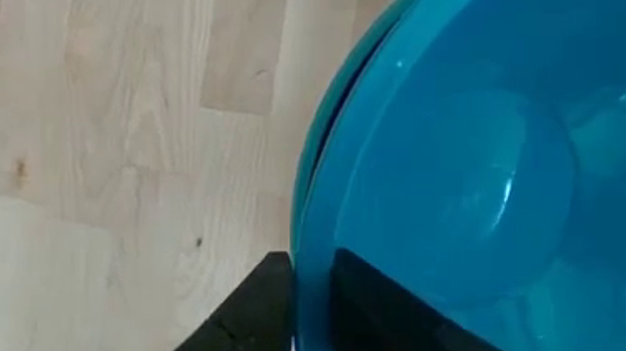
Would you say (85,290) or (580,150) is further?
(85,290)

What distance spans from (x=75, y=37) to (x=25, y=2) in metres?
0.040

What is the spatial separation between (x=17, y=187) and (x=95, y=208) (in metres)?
0.055

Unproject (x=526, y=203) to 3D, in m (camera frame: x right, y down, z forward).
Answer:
(0.062, 0.008, 0.167)

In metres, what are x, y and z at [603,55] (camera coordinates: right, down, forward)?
(0.074, -0.031, 0.148)

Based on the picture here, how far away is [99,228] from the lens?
1.158 ft

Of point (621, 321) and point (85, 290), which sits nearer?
point (621, 321)

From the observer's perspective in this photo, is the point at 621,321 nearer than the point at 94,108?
Yes

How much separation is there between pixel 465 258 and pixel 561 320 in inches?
1.36

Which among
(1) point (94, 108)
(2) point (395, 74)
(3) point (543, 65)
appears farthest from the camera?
(1) point (94, 108)

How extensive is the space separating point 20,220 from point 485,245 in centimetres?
30.7

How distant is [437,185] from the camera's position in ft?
0.514

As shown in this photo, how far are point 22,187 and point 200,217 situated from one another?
0.402 feet

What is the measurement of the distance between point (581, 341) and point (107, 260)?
0.290 meters

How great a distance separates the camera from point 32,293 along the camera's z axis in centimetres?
34.9

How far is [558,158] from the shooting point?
0.543 feet

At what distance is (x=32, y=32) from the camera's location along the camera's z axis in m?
0.336

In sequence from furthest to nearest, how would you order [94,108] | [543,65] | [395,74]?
1. [94,108]
2. [543,65]
3. [395,74]

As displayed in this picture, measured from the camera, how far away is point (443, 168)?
0.513 feet

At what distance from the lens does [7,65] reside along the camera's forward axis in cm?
33.6

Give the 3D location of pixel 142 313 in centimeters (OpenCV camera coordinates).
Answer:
(-11.9, 9.6, 36.2)

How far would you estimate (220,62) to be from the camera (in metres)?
0.357

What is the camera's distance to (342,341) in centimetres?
9.1
